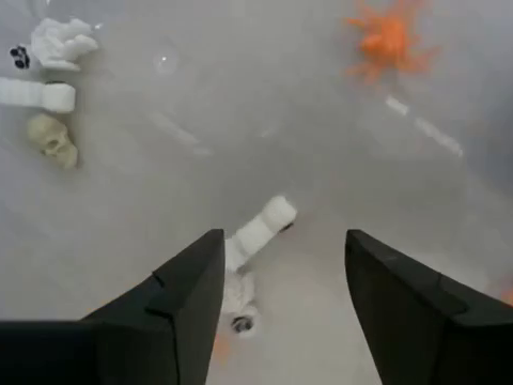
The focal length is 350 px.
Question: Can you tell me which way the gripper should slide sideways to line up with the orange spider near [388, 39]?
Answer: right

Question: Determine if the orange spider near [388, 39] sits right or left of the white trinket near [261, 229] in the picture.
Answer: right

Question: Quick one: left or right to back the gripper off from the tan skull near [55, 139]?
Answer: right

Question: In the camera frame, which vertical direction should the end effector take to avoid the orange spider near [388, 39]: down or up?
Answer: down

Question: Compared to the white trinket near [261, 229], is the orange spider near [388, 39] down or up on screen?
Answer: up

